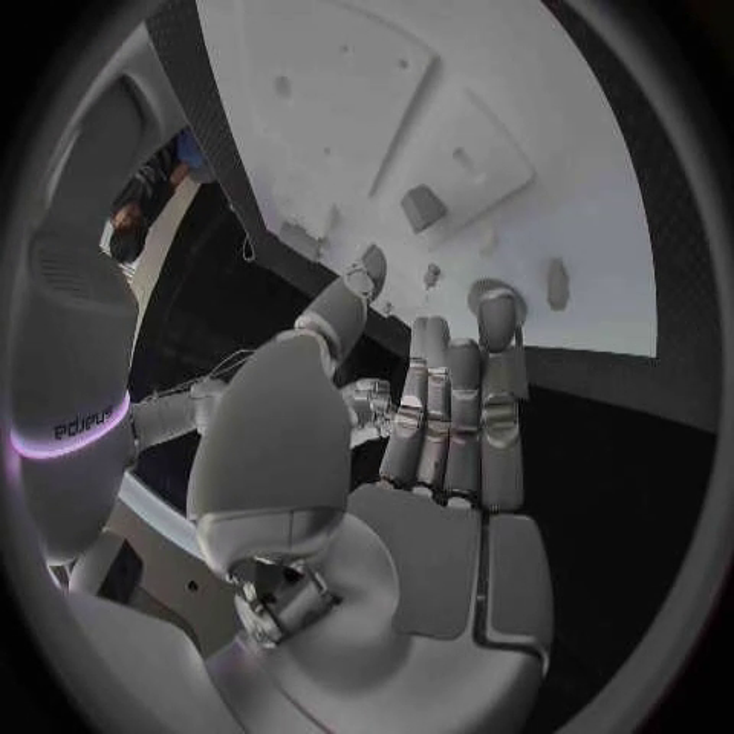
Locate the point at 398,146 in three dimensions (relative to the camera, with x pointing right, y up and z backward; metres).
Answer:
(0.019, 0.114, -0.102)

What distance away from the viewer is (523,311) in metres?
0.159

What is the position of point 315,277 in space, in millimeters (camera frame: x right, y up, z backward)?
(-127, 172, -460)

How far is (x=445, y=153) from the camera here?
0.278 feet

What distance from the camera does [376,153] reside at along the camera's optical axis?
107 mm

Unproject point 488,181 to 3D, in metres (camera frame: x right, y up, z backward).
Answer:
(0.066, 0.083, -0.084)

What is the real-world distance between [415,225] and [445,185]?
3.0 cm

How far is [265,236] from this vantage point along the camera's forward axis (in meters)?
0.381

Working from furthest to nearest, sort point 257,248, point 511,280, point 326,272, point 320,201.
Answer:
point 257,248 → point 326,272 → point 320,201 → point 511,280

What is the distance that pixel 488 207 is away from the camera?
105mm

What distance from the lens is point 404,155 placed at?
0.347 feet

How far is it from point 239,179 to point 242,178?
12 millimetres

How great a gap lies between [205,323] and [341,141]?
1.145 meters

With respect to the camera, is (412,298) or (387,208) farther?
(412,298)

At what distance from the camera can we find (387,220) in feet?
0.551

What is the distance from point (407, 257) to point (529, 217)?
128mm

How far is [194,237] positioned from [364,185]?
1.221 meters

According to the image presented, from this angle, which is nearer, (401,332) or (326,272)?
(326,272)

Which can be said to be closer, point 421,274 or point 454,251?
point 454,251

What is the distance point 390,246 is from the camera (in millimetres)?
201

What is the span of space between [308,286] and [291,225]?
32.0 centimetres

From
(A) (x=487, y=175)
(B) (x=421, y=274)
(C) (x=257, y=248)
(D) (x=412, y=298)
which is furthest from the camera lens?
(C) (x=257, y=248)

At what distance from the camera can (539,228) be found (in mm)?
92
